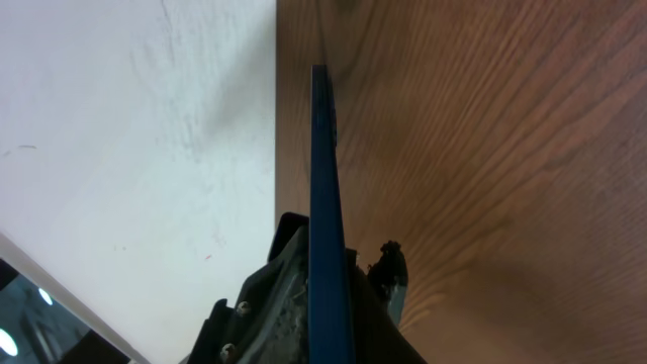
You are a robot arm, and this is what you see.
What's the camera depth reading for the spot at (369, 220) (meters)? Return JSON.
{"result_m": 0.491}
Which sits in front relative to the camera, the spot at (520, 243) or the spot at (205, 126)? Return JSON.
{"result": "spot at (520, 243)"}
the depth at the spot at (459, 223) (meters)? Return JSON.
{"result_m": 0.372}
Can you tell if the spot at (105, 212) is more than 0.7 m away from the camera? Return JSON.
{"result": false}
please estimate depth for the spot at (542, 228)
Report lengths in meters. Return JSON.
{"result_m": 0.304}
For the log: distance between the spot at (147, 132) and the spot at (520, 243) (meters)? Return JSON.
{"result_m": 0.417}
